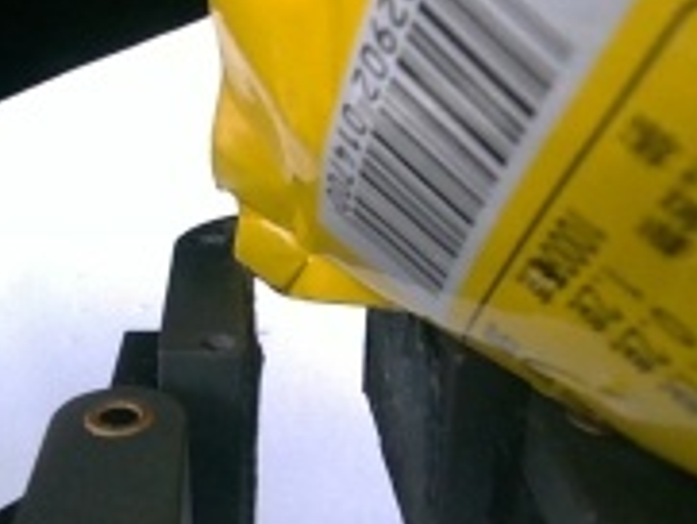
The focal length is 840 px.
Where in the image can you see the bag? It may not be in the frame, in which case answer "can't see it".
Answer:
[683, 75]
